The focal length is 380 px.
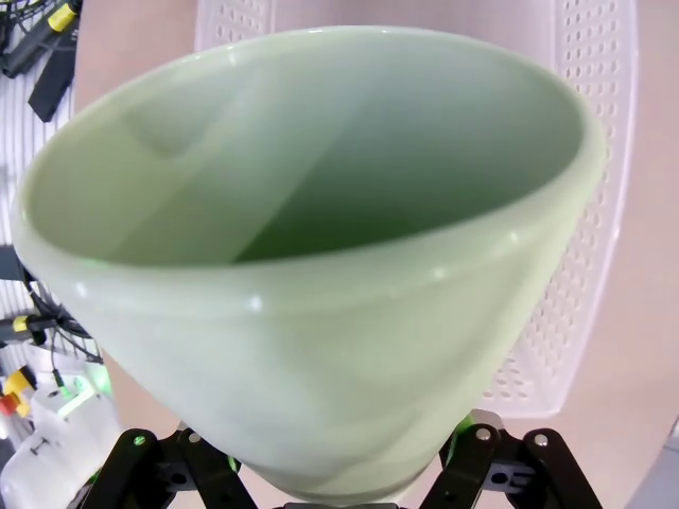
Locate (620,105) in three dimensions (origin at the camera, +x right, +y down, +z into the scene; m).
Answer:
(0.137, -0.080, 0.143)

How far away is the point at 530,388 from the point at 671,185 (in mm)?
189

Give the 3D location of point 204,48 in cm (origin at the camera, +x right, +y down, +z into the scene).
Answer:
(-6.5, -10.3, 15.3)

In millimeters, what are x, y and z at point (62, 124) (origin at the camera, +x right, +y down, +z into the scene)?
(-388, -199, 408)

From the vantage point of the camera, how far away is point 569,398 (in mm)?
272

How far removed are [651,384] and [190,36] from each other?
0.48m

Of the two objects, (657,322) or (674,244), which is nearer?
(674,244)

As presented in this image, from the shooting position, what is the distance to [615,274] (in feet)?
0.78

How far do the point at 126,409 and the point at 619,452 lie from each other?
51.0cm

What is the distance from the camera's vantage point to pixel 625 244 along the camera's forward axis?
0.23 meters

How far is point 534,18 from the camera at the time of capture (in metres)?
0.19

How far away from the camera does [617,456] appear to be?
286 mm

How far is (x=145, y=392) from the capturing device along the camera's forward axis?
1.080ft

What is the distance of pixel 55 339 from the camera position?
51.5 cm

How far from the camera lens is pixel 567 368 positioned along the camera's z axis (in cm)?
18.8

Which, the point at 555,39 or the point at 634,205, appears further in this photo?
the point at 634,205

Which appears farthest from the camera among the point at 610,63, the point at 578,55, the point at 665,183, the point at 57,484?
the point at 57,484

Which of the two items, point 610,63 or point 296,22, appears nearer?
point 610,63

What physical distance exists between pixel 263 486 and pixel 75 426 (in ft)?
1.11

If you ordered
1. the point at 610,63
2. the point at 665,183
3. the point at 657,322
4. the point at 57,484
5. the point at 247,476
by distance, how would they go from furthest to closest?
the point at 57,484 > the point at 247,476 > the point at 657,322 > the point at 665,183 > the point at 610,63

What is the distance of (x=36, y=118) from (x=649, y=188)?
2.370ft

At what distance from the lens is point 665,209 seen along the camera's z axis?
21.5cm

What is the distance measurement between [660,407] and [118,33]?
0.59 metres
